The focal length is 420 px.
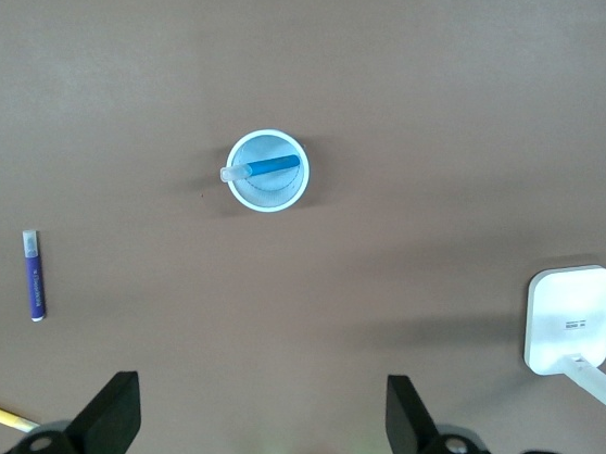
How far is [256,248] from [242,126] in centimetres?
16.4

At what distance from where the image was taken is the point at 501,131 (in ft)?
1.817

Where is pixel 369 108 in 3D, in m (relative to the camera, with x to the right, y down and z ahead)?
(0.085, -0.151, 0.538)

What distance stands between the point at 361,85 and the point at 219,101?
0.586 feet

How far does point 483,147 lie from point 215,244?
382mm

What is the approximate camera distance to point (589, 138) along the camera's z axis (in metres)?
0.561

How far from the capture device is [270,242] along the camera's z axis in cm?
57.9

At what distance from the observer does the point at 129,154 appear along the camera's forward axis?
540 millimetres

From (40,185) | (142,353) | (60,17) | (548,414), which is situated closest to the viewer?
(60,17)

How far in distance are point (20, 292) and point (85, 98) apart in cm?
29.2

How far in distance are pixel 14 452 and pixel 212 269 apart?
48.8cm

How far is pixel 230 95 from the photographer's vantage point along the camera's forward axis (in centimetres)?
52.7

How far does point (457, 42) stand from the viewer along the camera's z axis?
522 mm

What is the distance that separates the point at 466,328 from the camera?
2.057 ft

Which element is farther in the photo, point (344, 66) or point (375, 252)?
point (375, 252)

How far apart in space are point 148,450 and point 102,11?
63.8 cm

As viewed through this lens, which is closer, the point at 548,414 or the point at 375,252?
the point at 375,252

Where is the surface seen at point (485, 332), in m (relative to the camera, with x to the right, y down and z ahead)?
(0.274, 0.159, 0.631)

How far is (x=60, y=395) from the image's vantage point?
2.063ft

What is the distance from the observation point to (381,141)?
1.804ft

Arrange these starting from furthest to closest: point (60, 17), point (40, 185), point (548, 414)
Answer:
point (548, 414)
point (40, 185)
point (60, 17)

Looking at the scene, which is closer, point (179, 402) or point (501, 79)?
point (501, 79)

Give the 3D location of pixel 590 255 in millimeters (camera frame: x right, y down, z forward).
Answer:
(412, 41, 605)
